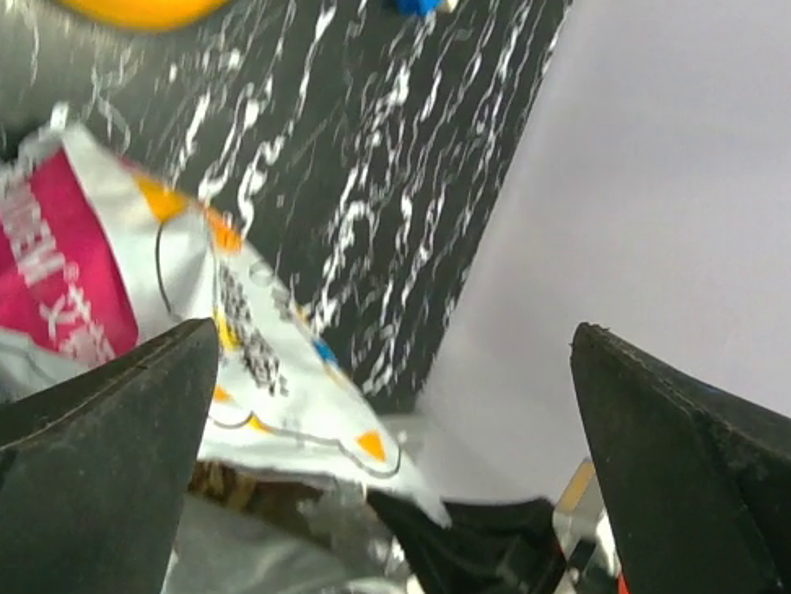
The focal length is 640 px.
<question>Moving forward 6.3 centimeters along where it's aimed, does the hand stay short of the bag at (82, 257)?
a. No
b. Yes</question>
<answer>b</answer>
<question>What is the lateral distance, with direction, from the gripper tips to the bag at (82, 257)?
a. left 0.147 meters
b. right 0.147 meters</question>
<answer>a</answer>
